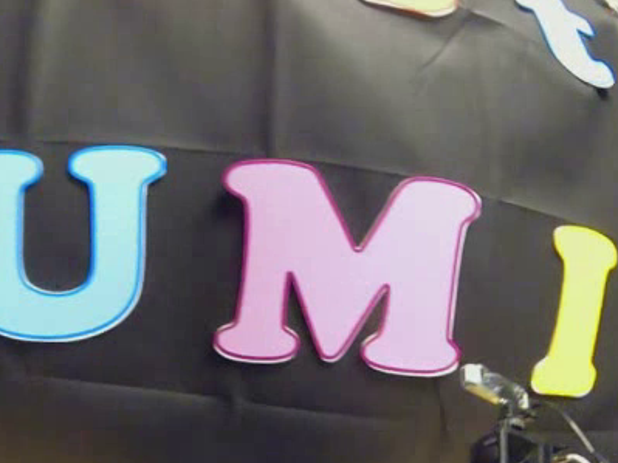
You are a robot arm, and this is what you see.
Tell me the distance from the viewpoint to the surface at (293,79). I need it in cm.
62.3 cm.
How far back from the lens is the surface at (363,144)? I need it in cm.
63.2 cm.
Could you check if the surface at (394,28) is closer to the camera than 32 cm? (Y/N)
N.
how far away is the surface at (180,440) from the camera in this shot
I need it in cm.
59.7 cm.
